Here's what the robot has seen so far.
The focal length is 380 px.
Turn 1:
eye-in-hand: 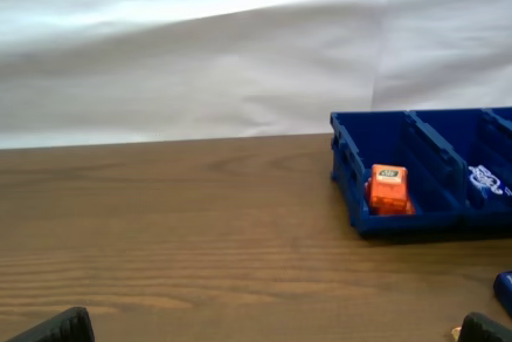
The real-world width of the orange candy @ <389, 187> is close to 4.1 cm.
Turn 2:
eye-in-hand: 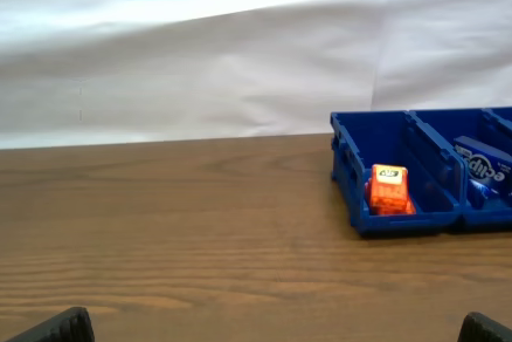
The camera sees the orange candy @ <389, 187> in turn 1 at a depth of 38.8 cm.
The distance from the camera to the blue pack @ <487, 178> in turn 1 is 42.8 cm.
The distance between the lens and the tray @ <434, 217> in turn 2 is 36.7 cm.
